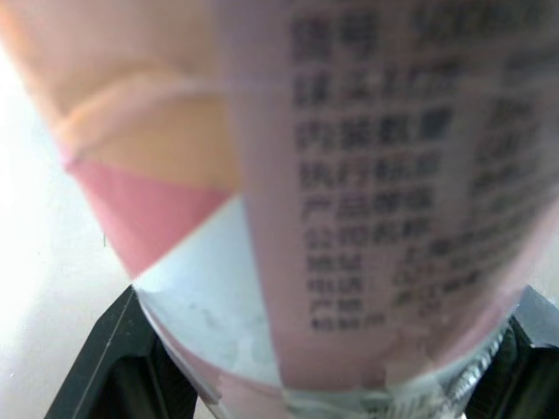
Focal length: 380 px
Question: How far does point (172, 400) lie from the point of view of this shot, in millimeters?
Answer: 69 mm

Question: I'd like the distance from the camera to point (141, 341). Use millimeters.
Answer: 64 mm

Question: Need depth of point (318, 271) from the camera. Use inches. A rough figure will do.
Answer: 2 in

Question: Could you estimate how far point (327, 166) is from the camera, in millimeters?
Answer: 46 mm

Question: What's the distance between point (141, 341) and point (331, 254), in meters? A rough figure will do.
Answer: 0.04 m

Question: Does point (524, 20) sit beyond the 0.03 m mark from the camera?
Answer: yes

